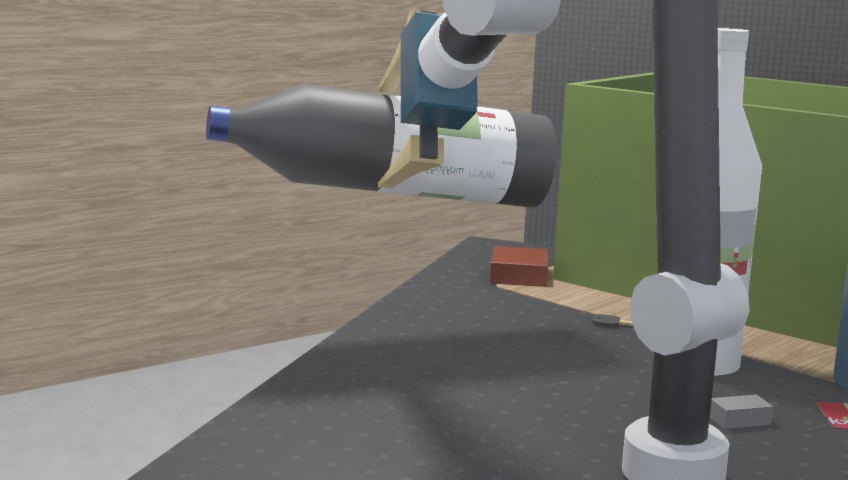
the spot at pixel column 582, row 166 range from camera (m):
1.26
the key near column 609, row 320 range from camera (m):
1.16
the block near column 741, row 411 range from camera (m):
0.92
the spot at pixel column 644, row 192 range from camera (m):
1.22
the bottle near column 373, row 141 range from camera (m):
1.01
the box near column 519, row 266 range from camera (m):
1.28
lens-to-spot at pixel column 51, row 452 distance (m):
2.98
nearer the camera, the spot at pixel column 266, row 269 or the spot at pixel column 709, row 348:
spot at pixel column 709, row 348
